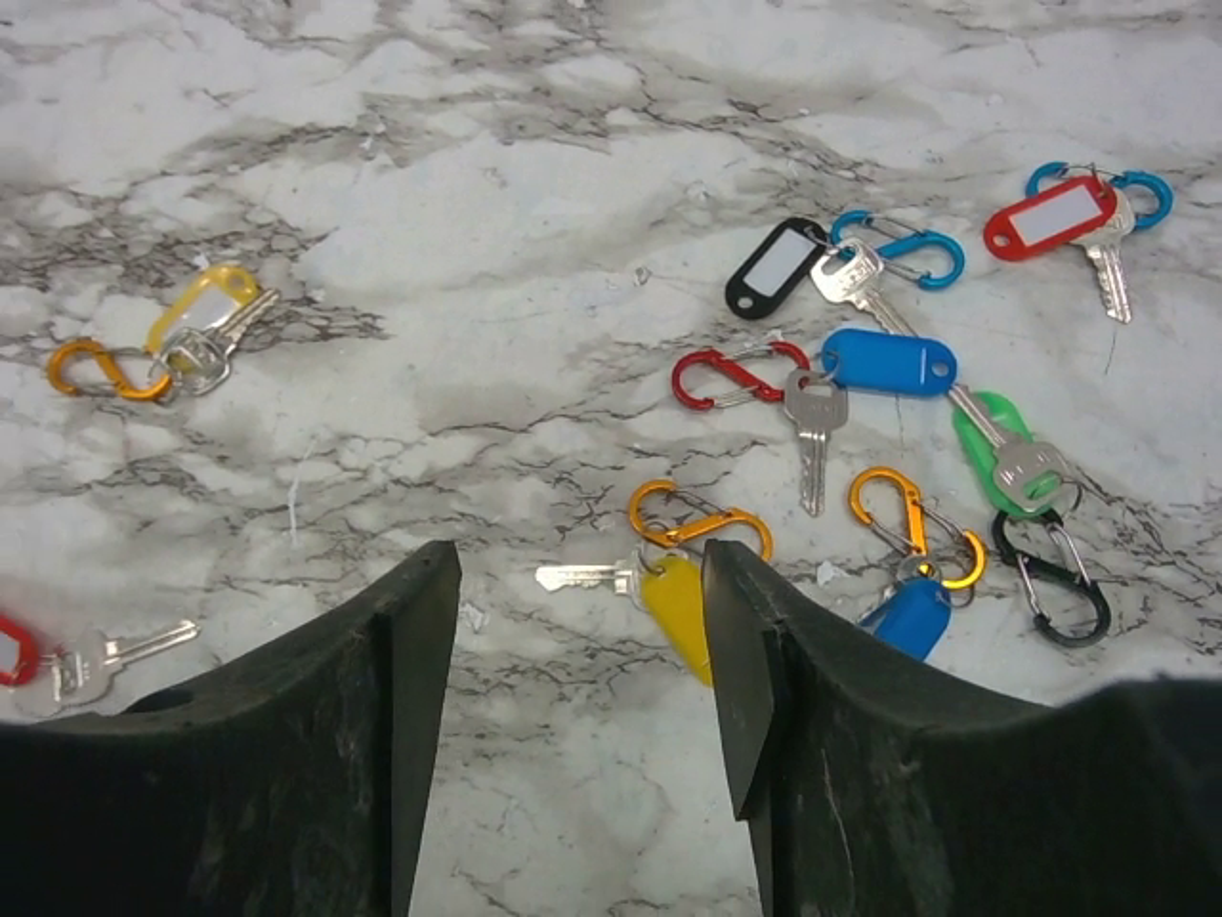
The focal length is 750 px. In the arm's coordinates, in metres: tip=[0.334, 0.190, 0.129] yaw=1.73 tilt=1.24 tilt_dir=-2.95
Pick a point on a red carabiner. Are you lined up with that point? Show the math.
Red carabiner: pixel (711, 358)
Where the gripper would land if lowered vertically: (621, 632)
Offset right in the image ≈ 0.035 m
Offset up in the image ≈ 0.098 m
Image right, in the arm's axes = (cos(yaw), sin(yaw)) = (cos(1.73), sin(1.73)) = (-0.159, 0.987)
Image up, in the arm's axes = (-sin(yaw), cos(yaw)) = (-0.987, -0.159)
Move = offset right × image right + offset up × image up = 0.035 × (-0.159, 0.987) + 0.098 × (-0.987, -0.159) = (-0.102, 0.019) m
Target = tip + move = (0.334, 0.190) + (-0.102, 0.019) = (0.232, 0.209) m
Length of the move = √((-0.102)² + 0.019²) = 0.104 m
Lined up (within 0.02 m)? 0.104 ≥ 0.02, so no
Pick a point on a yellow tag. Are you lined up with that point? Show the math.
Yellow tag: pixel (673, 597)
Where the gripper would land if lowered vertically: (621, 632)
Offset right in the image ≈ 0.018 m
Offset up in the image ≈ 0.011 m
Image right, in the arm's axes = (cos(yaw), sin(yaw)) = (cos(1.73), sin(1.73)) = (-0.159, 0.987)
Image up, in the arm's axes = (-sin(yaw), cos(yaw)) = (-0.987, -0.159)
Move = offset right × image right + offset up × image up = 0.018 × (-0.159, 0.987) + 0.011 × (-0.987, -0.159) = (-0.014, 0.016) m
Target = tip + move = (0.334, 0.190) + (-0.014, 0.016) = (0.320, 0.206) m
Length of the move = √((-0.014)² + 0.016²) = 0.021 m
Lined up (within 0.02 m)? 0.021 ≥ 0.02, so no
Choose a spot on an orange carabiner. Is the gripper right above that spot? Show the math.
Orange carabiner: pixel (669, 535)
Where the gripper would land if lowered vertically: (621, 632)
Offset right in the image ≈ 0.017 m
Offset up in the image ≈ 0.033 m
Image right, in the arm's axes = (cos(yaw), sin(yaw)) = (cos(1.73), sin(1.73)) = (-0.159, 0.987)
Image up, in the arm's axes = (-sin(yaw), cos(yaw)) = (-0.987, -0.159)
Move = offset right × image right + offset up × image up = 0.017 × (-0.159, 0.987) + 0.033 × (-0.987, -0.159) = (-0.035, 0.012) m
Target = tip + move = (0.334, 0.190) + (-0.035, 0.012) = (0.299, 0.202) m
Length of the move = √((-0.035)² + 0.012²) = 0.037 m
Lined up (within 0.02 m)? 0.037 ≥ 0.02, so no
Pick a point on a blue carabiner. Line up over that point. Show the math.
Blue carabiner: pixel (902, 247)
Where the gripper would land if lowered vertically: (621, 632)
Offset right in the image ≈ 0.111 m
Offset up in the image ≈ 0.142 m
Image right, in the arm's axes = (cos(yaw), sin(yaw)) = (cos(1.73), sin(1.73)) = (-0.159, 0.987)
Image up, in the arm's axes = (-sin(yaw), cos(yaw)) = (-0.987, -0.159)
Move = offset right × image right + offset up × image up = 0.111 × (-0.159, 0.987) + 0.142 × (-0.987, -0.159) = (-0.158, 0.087) m
Target = tip + move = (0.334, 0.190) + (-0.158, 0.087) = (0.176, 0.277) m
Length of the move = √((-0.158)² + 0.087²) = 0.180 m
Lined up before moving (within 0.02 m)? 0.180 ≥ 0.02, so no
